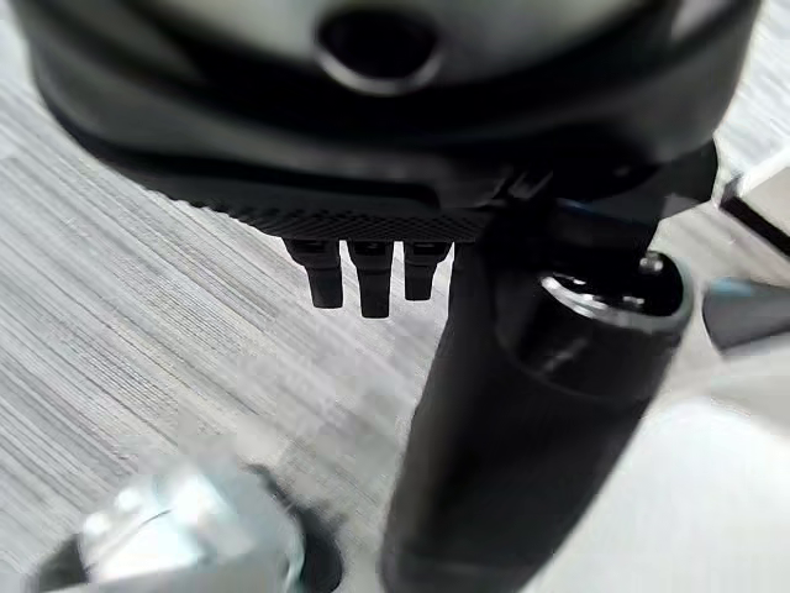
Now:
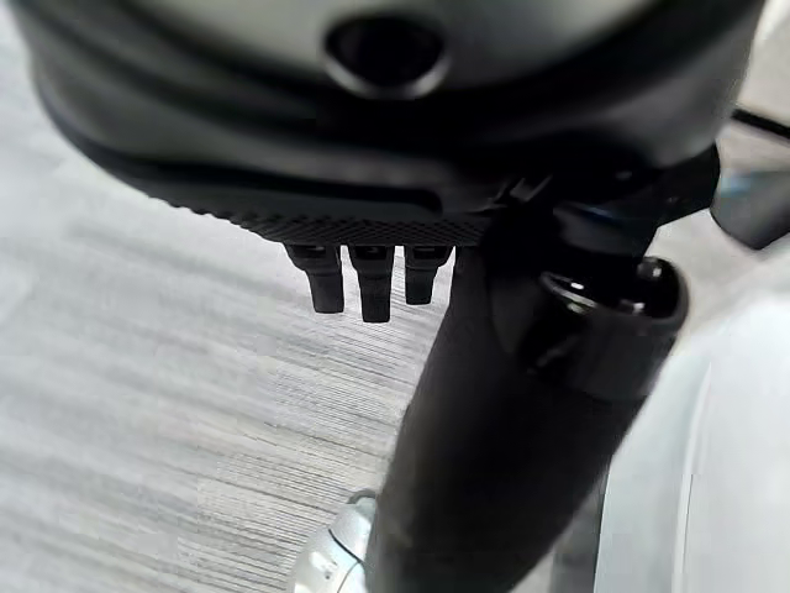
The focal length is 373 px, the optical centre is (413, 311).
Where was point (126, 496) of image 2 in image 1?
[9, 399]
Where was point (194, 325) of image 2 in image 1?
[138, 252]
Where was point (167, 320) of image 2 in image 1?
[113, 238]
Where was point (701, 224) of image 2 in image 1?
hidden
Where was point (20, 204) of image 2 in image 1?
[14, 82]
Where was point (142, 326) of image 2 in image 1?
[86, 237]
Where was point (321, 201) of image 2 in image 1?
on the gripper
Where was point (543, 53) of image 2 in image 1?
on the gripper
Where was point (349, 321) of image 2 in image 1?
[298, 297]
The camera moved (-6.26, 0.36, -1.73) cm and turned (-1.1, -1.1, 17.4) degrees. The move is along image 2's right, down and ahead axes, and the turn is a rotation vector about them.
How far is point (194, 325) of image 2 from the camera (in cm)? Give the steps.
In image 1: (138, 252)
Lens distortion: small
With the camera's turn undone = (138, 252) rotated by (1.1, 1.1, -17.4) degrees = (143, 329)
Parallax in x = 143 - 194 = -51 px
Pixels from centre = 143 - 413 = -270 px
Depth = (focal length * move right - pixels from centre * move ahead) / parallax = (373 * (-6.26) - (-270) * (-1.73)) / (-51) = (-2334.98 - 467.1) / (-51) = -2802.08 / (-51) = 54.9 cm
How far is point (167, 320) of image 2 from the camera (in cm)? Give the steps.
In image 1: (113, 238)
Lens distortion: small
With the camera's turn undone = (113, 238) rotated by (1.1, 1.1, -17.4) degrees = (115, 323)
Parallax in x = 115 - 167 = -52 px
Pixels from centre = 115 - 413 = -298 px
Depth = (focal length * move right - pixels from centre * move ahead) / parallax = (373 * (-6.26) - (-298) * (-1.73)) / (-52) = (-2334.98 - 515.54) / (-52) = -2850.52 / (-52) = 54.8 cm
